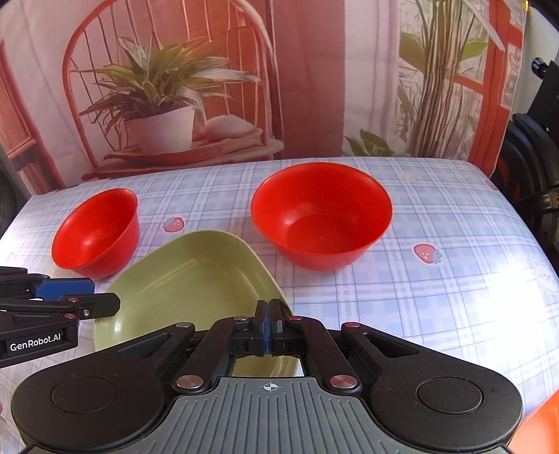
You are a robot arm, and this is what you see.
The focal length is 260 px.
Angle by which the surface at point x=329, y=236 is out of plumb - 85°
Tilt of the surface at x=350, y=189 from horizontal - 63°
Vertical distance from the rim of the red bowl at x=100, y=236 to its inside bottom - 46 mm
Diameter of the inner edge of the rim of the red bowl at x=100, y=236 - 108 mm
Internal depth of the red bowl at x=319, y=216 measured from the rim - 47 mm
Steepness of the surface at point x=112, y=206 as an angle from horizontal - 64°
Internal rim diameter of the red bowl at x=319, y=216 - 110 mm
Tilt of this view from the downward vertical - 45°
